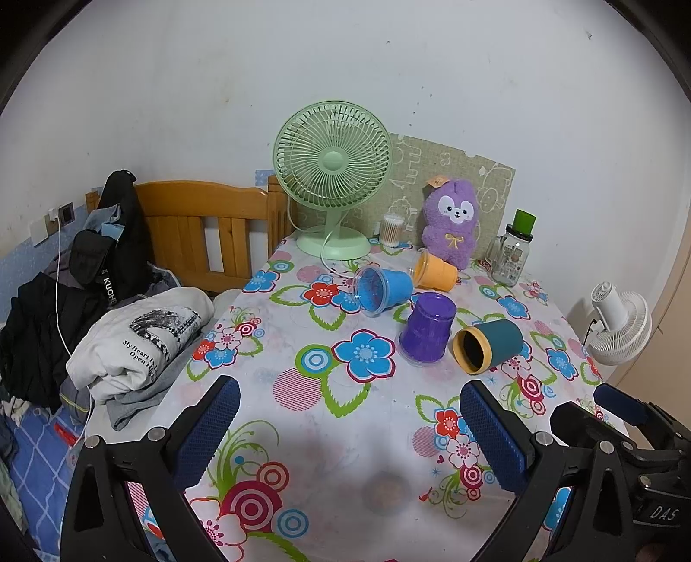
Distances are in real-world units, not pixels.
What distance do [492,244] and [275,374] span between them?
0.650 m

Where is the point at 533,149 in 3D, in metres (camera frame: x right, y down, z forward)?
(0.497, -0.408, 0.495)

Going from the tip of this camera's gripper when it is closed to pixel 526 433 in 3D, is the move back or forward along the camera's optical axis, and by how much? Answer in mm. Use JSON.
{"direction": "back", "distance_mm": 64}

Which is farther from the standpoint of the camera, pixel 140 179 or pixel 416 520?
pixel 140 179

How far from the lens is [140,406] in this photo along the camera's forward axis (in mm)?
336

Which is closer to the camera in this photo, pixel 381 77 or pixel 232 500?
pixel 232 500

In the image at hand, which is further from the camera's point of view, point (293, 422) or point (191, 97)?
point (191, 97)

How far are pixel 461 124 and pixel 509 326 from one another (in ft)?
1.647

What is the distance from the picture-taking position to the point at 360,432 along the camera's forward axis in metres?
0.252

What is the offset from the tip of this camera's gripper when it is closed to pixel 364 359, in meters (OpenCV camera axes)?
(0.022, 0.040, 0.211)

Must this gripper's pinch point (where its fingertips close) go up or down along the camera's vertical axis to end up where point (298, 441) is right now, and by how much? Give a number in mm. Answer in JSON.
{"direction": "down", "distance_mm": 104}

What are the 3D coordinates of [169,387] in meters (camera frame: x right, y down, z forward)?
(-0.331, 0.159, 0.392)

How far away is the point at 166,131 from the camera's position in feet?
1.812

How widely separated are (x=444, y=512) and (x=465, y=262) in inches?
21.57

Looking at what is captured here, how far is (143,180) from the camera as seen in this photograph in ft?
2.104

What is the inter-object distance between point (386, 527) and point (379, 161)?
20.59 inches

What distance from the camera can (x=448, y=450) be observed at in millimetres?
237

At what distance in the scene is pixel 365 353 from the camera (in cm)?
35.0

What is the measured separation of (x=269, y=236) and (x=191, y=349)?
0.362m

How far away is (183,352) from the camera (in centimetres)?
46.1

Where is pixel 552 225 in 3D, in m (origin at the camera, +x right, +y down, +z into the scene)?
(0.613, -0.229, 0.597)

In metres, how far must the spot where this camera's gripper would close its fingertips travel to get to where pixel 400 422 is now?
0.177

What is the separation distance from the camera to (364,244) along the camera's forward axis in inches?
24.06

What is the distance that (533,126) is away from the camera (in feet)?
1.504

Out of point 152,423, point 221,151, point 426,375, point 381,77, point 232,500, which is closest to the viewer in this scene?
point 232,500

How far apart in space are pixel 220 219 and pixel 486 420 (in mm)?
787

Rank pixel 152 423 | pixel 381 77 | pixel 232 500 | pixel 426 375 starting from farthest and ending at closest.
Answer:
pixel 381 77 > pixel 426 375 > pixel 152 423 > pixel 232 500
